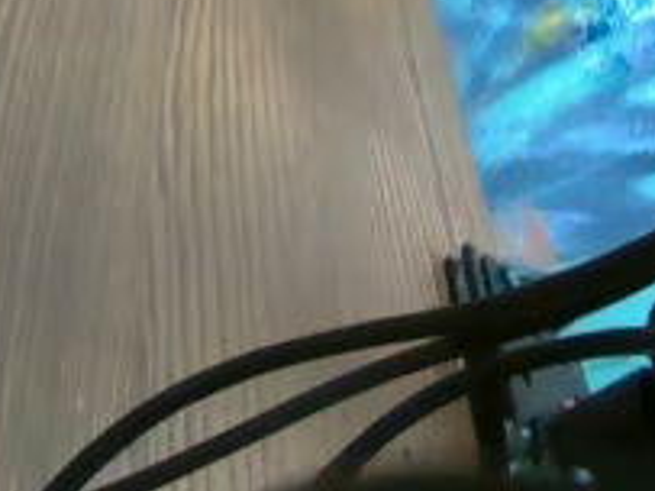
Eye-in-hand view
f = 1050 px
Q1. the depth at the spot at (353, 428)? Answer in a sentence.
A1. The depth of the spot at (353, 428) is 485 mm.

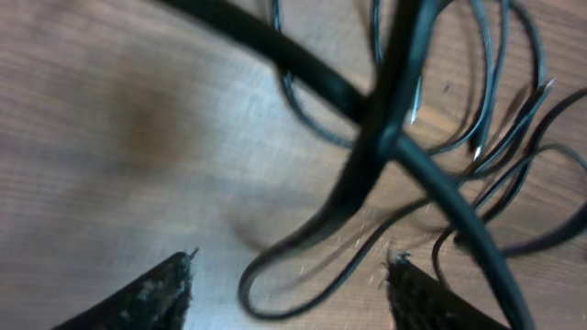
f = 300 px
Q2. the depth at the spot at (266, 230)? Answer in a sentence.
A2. The depth of the spot at (266, 230) is 166 mm.

